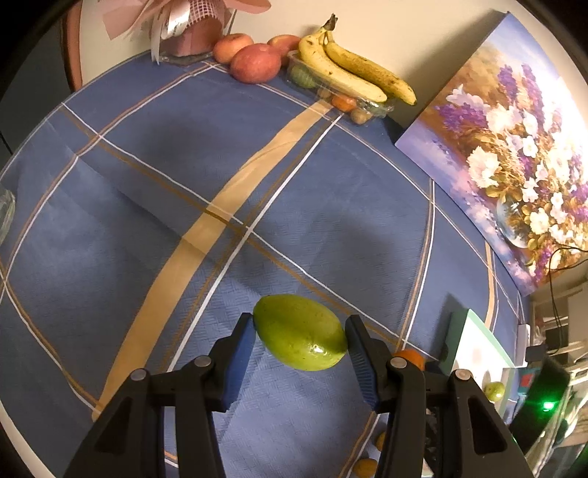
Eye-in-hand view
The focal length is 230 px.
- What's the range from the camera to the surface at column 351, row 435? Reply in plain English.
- The camera is 16.2 cm from the surface at column 351, row 435.
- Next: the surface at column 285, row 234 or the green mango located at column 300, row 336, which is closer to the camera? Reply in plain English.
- The green mango located at column 300, row 336.
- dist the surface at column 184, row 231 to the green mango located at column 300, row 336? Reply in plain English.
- Around 13.5 cm, point to point.
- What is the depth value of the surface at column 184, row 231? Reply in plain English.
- Around 17.1 cm.
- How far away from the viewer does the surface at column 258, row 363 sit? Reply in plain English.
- The depth is 16.1 cm.
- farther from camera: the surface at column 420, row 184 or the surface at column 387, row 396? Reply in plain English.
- I'd go with the surface at column 420, row 184.
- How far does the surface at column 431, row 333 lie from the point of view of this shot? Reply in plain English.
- I'd say 22.9 cm.
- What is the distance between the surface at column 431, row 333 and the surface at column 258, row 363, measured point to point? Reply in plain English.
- I'd say 20.4 cm.
